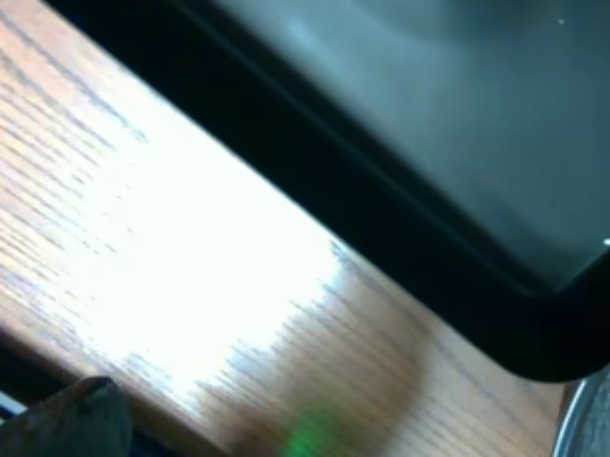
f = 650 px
Between point (148,189) and point (324,26), the object deeper in the scene is point (148,189).
From the lens, point (138,408) is about 31.1cm away.
Relative to the camera, point (189,144) is deeper than point (539,372) by 3.7cm.
Taking depth into account, point (185,30) and point (189,144) are 4.4cm apart.
The distance between the lens and point (378,227) is 22.0cm.
The vector from point (378,227) to point (148,189) has a length of 9.4cm.
